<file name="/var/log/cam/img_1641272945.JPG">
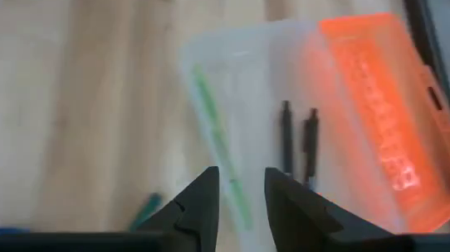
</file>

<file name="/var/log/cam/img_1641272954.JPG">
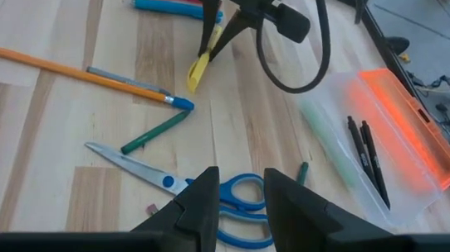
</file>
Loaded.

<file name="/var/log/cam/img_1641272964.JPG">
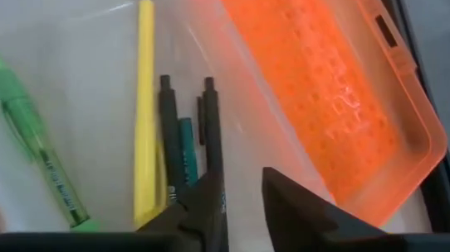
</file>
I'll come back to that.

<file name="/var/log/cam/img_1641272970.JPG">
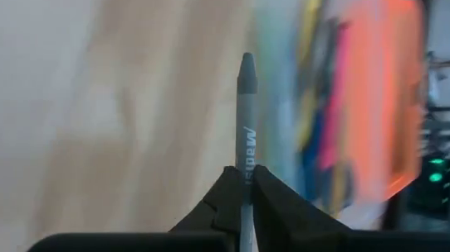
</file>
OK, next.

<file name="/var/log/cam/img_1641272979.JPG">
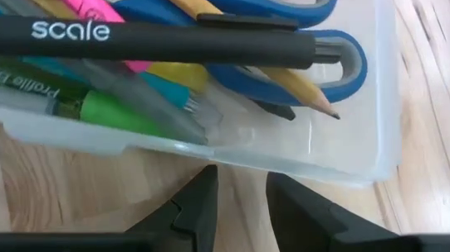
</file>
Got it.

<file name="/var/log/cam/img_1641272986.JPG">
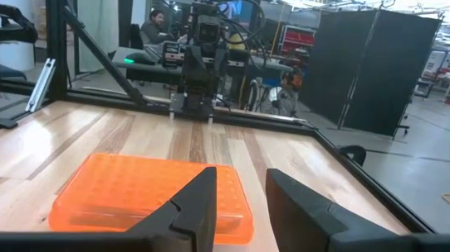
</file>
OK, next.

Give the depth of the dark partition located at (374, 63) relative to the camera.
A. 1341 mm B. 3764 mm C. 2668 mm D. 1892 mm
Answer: B
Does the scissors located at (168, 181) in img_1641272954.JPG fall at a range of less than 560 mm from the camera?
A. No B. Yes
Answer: B
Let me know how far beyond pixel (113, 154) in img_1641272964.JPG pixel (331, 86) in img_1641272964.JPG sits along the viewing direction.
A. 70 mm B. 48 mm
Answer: A
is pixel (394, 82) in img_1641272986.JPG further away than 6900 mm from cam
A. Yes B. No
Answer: B
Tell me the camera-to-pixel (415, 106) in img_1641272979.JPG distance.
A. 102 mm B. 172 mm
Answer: B
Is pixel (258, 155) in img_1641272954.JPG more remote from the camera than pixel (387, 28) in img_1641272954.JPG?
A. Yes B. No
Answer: B
